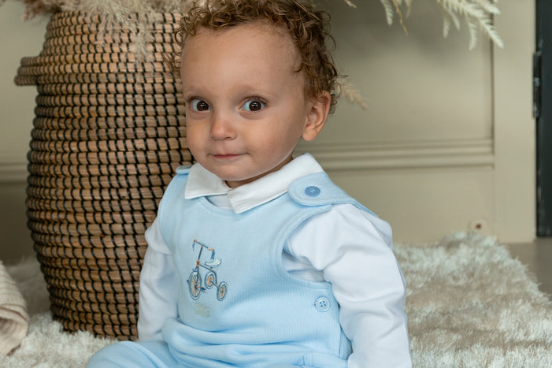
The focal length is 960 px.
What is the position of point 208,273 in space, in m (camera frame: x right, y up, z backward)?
(-0.07, -0.10, -1.03)

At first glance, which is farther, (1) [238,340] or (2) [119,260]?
(2) [119,260]

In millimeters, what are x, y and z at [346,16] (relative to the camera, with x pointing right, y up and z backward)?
(144, 343, -1996)

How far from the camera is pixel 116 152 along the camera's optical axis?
1.31 metres

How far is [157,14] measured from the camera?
131 cm

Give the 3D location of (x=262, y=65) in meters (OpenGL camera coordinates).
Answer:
(-0.01, 0.12, -0.99)

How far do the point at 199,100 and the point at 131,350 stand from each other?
283mm

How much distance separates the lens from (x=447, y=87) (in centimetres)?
204

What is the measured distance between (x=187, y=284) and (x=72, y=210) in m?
0.33

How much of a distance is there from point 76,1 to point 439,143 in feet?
3.09

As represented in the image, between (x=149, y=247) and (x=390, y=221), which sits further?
(x=390, y=221)

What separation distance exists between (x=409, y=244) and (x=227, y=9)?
1.07 metres

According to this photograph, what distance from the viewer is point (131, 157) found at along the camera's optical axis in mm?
1306

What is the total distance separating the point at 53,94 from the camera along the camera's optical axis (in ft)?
4.45

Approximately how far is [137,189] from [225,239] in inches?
12.5

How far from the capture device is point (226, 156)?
1.01m

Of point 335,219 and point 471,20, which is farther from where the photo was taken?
point 471,20

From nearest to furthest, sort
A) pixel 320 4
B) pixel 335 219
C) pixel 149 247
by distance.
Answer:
pixel 335 219, pixel 149 247, pixel 320 4

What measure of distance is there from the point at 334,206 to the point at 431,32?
1.10 m

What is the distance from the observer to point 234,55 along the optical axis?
982mm

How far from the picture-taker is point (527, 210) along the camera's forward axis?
6.70 feet

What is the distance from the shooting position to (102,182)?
4.29 ft

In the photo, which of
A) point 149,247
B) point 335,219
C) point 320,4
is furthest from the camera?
point 320,4
